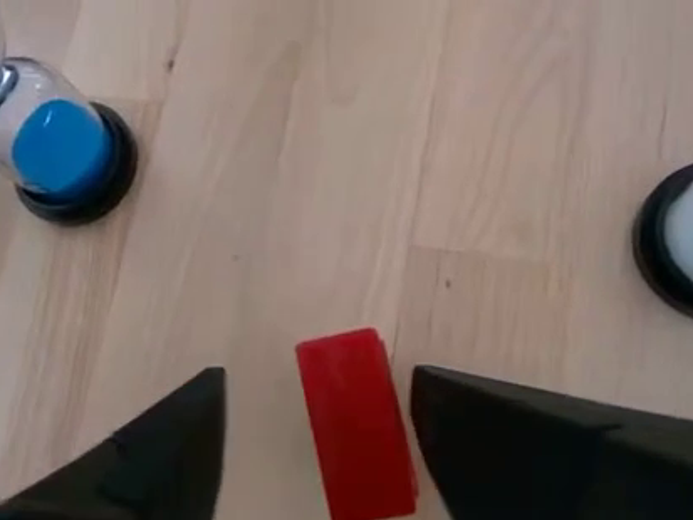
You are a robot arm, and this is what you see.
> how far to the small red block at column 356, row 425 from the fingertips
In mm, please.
10
